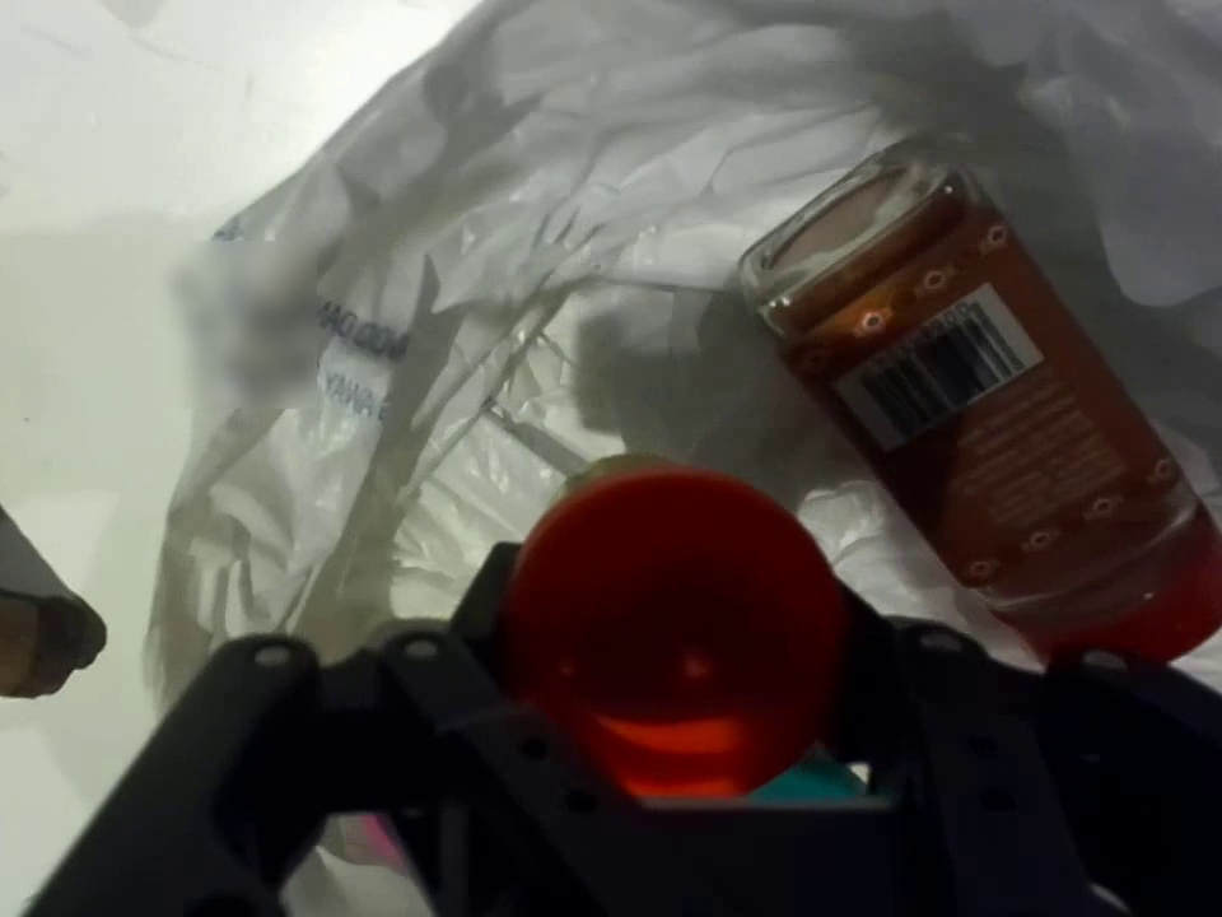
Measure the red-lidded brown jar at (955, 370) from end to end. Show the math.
True size ≈ 11.1 cm
Edge pixels: (822, 195), (1172, 657)
Size in pixels = √((1172 - 822)² + (657 - 195)²) = 580 px
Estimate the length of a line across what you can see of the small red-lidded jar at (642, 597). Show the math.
True size ≈ 5.2 cm
Edge pixels: (547, 514), (815, 747)
Size in pixels = √((815 - 547)² + (747 - 514)²) = 355 px
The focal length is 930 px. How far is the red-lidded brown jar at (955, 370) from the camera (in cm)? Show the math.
Distance = focal length × true size / size in pixels = 930 × 11.1 / 580 = 17.8 cm
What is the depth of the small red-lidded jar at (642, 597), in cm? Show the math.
Distance = focal length × true size / size in pixels = 930 × 5.2 / 355 = 13.6 cm
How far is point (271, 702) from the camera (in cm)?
10.9
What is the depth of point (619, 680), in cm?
13.9
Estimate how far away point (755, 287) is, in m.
0.18
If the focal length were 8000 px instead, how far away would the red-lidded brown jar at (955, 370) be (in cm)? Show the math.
Distance = focal length × true size / size in pixels = 8000 × 11.1 / 580 = 153.1 cm
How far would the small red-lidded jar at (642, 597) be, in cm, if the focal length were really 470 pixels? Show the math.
Distance = focal length × true size / size in pixels = 470 × 5.2 / 355 = 6.9 cm
